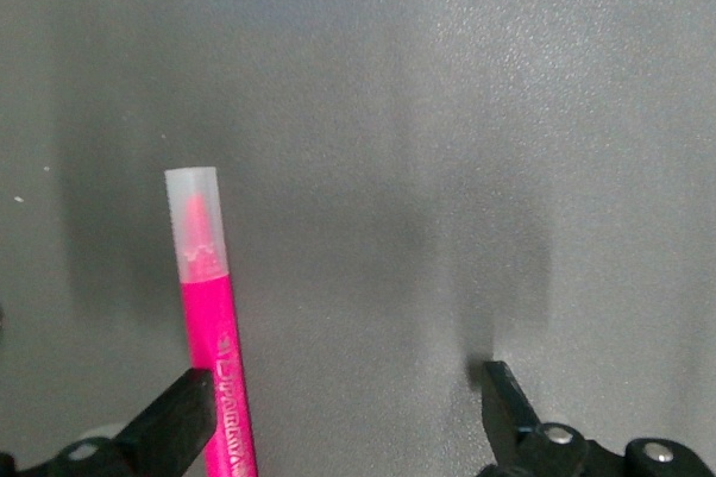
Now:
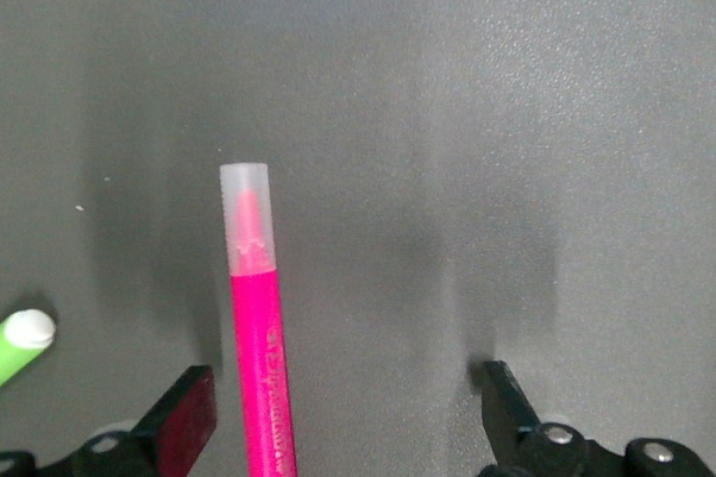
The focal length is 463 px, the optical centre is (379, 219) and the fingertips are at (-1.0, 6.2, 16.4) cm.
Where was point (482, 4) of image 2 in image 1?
out of view
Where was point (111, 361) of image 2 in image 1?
[86, 360]
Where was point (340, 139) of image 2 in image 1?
[324, 132]
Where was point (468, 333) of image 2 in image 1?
[463, 331]
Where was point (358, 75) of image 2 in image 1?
[341, 69]
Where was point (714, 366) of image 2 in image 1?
[696, 358]
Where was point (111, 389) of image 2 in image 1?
[87, 390]
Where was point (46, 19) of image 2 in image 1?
out of view
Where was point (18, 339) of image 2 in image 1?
out of view
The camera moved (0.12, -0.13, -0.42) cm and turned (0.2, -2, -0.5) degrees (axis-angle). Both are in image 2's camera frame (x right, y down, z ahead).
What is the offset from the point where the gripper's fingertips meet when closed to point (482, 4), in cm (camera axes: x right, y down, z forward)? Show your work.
Same point in image 1: out of view, so can't triangulate
Depth by eye ≈ 14.7 cm
Right of the camera = (x - centre x) × depth / focal length = (482 - 379) × 14.7 / 463 = 3.3 cm
Down from the camera = (y - centre y) × depth / focal length = (4 - 219) × 14.7 / 463 = -6.8 cm
From the fingertips = (right, down, depth) - fingertips = (3.3, -6.8, 14.7) - (-1.0, 6.2, 16.4) = (4.3, -13.0, -1.7) cm
If I closed now, would that point be between the fingertips? no
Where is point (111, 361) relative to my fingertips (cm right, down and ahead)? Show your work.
Same point in image 1: (86, 360)
Lens distortion: small
With the camera's turn undone = (86, 360) rotated by (-0.2, 2, 0.5) degrees = (107, 356)
Disparity in y = 356 - 361 = -5 px, too small to triangulate
Depth by eye ≈ 16.4 cm
Right of the camera = (x - centre x) × depth / focal length = (111 - 379) × 16.4 / 463 = -9.5 cm
Down from the camera = (y - centre y) × depth / focal length = (361 - 219) × 16.4 / 463 = 5.0 cm
From the fingertips = (right, down, depth) - fingertips = (-9.5, 5.0, 16.4) - (-1.0, 6.2, 16.4) = (-8.5, -1.2, 0.0) cm
If I closed now, would that point be between the fingertips? no
